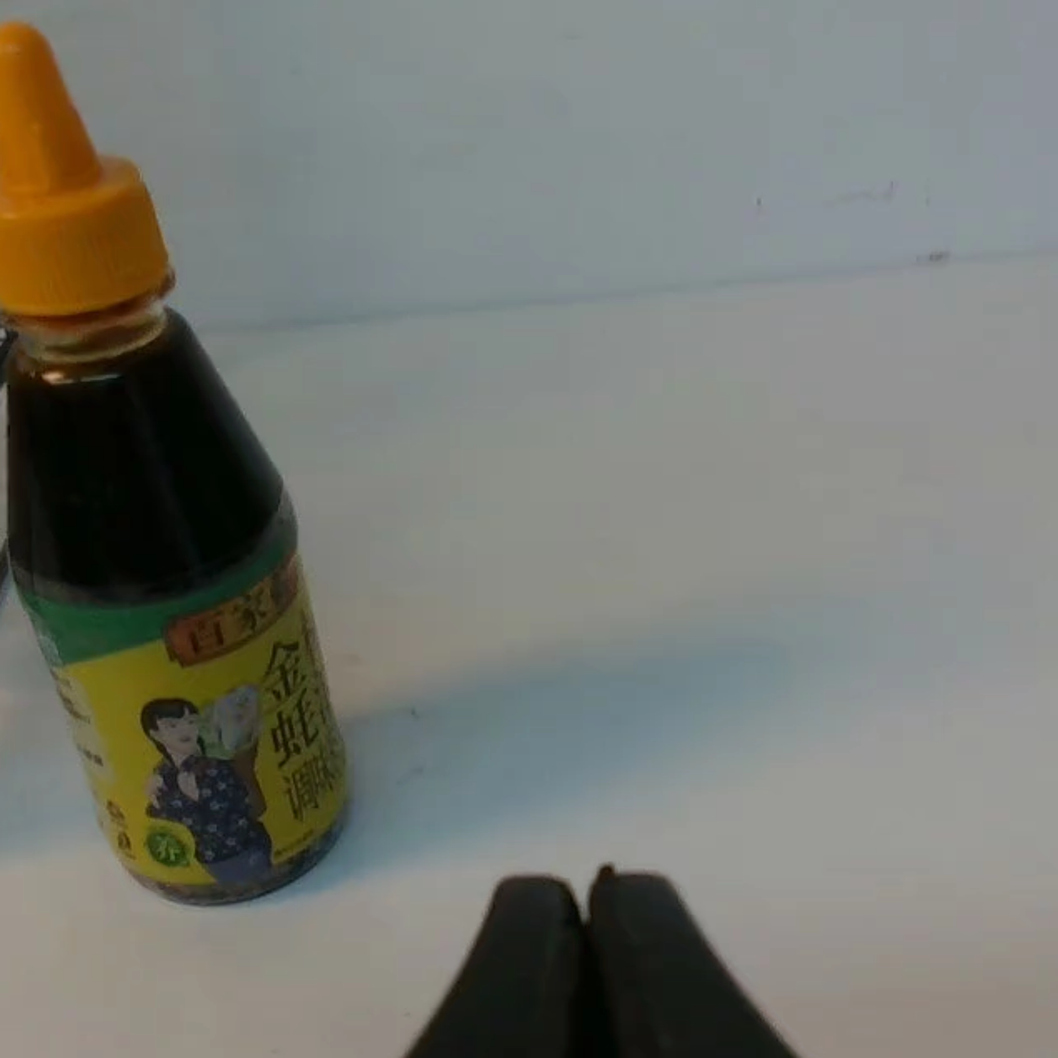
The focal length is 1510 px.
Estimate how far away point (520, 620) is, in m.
0.42
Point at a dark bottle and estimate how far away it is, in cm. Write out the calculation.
Location: (162, 535)
Edges: (7, 505), (247, 420)
Span in the image = sqrt((247 - 7)^2 + (505 - 420)^2) = 255 px
Real span: about 4.7 cm
Depth = focal length * real span / span in the image = 1510 * 4.7 / 255 = 27.8 cm
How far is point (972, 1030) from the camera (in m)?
0.29
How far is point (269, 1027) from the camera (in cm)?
30.5
